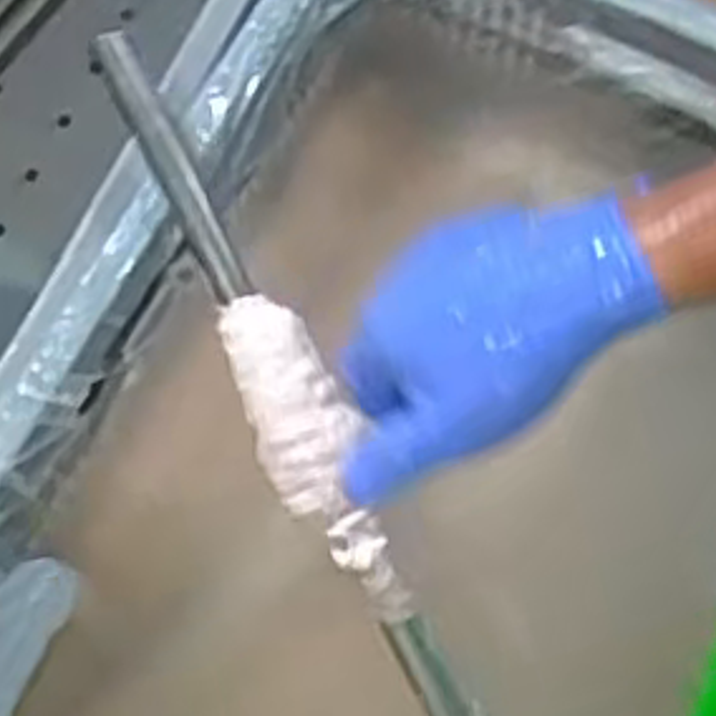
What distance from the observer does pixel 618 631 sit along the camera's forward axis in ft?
2.560

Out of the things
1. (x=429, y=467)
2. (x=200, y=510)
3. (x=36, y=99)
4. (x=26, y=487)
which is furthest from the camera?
(x=36, y=99)

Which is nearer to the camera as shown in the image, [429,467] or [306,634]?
[429,467]

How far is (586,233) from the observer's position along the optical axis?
526 millimetres

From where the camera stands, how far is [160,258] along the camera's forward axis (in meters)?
0.736

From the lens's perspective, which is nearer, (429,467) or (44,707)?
(429,467)

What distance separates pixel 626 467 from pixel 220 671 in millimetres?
237

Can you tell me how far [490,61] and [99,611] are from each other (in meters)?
0.364

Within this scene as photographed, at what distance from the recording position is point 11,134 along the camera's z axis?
1.036m

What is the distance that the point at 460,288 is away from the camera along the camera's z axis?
0.551 meters

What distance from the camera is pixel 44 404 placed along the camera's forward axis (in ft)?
2.268

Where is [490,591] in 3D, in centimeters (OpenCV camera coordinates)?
(6.8, 12.0, 77.1)

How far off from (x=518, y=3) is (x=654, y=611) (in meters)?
0.323

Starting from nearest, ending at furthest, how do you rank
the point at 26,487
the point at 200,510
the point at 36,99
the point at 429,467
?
the point at 429,467 < the point at 26,487 < the point at 200,510 < the point at 36,99

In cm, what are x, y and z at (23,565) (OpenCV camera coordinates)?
(-16.5, 10.3, 73.8)

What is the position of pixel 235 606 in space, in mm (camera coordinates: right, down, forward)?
(-64, 130, 787)

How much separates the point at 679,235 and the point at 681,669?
34.1cm

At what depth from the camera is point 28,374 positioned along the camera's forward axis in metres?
0.697

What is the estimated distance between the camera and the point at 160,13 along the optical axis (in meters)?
1.063

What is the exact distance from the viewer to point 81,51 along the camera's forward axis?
3.447 feet

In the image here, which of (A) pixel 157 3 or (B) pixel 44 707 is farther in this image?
(A) pixel 157 3

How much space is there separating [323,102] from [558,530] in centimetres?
27.0

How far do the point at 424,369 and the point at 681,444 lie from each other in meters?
0.271
